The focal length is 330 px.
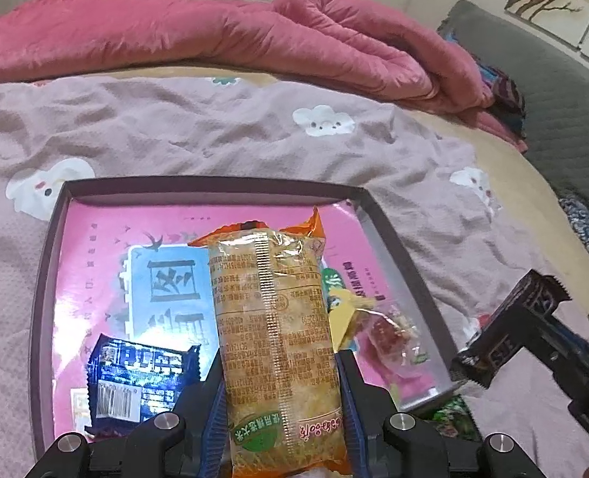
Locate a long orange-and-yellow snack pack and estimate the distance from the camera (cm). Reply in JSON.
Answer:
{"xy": [277, 334], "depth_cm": 9.9}

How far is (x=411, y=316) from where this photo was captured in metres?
0.28

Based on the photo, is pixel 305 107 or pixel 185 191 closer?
pixel 185 191

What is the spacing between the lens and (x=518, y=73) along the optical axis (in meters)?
1.24

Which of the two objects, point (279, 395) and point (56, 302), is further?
point (56, 302)

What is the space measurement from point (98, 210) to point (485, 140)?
3.900 feet

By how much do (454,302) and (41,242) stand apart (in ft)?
1.28

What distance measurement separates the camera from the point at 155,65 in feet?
1.76

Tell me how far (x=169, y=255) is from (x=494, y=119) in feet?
4.70

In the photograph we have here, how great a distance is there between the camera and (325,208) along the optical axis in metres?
0.35

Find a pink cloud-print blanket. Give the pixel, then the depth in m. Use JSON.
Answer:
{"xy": [242, 129], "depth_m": 0.380}

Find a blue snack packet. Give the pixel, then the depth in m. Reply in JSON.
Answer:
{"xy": [142, 377], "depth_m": 0.160}

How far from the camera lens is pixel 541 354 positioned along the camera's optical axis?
130 millimetres

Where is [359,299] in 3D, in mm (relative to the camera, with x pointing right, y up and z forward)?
(52, -47, 259)

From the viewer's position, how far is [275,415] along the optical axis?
0.292 ft

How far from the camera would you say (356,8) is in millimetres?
785

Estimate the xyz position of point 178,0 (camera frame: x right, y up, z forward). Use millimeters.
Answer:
(-255, 550, 582)

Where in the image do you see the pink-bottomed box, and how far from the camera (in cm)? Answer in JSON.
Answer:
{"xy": [209, 186], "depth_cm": 29.5}

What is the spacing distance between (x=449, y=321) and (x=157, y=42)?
638mm

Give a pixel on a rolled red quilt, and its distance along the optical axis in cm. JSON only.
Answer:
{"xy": [198, 32], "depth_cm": 53.9}

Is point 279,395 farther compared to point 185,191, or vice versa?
point 185,191

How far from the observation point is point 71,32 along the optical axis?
0.42 meters
